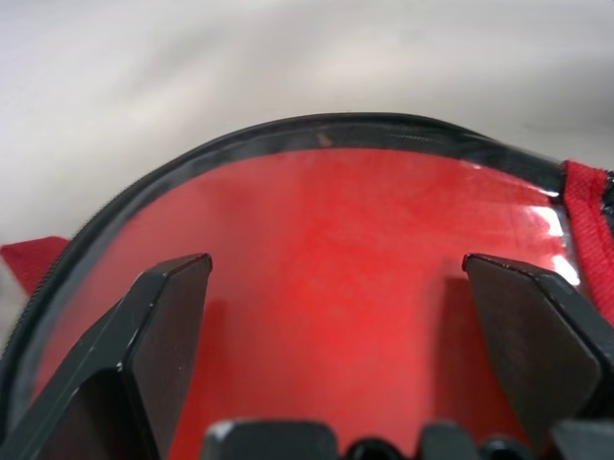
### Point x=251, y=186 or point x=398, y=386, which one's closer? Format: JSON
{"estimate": "point x=398, y=386"}

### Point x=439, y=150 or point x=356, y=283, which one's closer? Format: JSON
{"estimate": "point x=356, y=283"}

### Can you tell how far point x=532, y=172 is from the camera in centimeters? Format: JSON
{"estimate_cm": 12.6}

